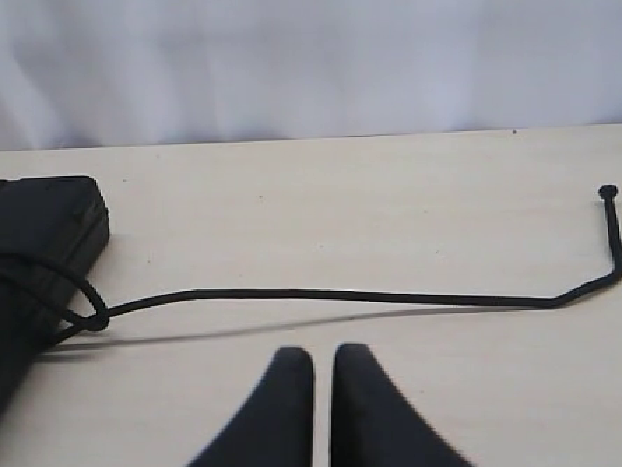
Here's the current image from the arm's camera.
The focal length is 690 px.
Of the two, the spot at pixel (467,388) and the spot at pixel (186,330), the farther is the spot at pixel (186,330).
Comparing how far the spot at pixel (306,242) and the spot at pixel (46,411) are from the camera, the nearer is the spot at pixel (46,411).
The camera sees the spot at pixel (440,382) at a depth of 40 cm.
The spot at pixel (186,330) and the spot at pixel (467,388) are 19 cm apart.
The spot at pixel (133,388) lies at roughly 41 cm from the camera.
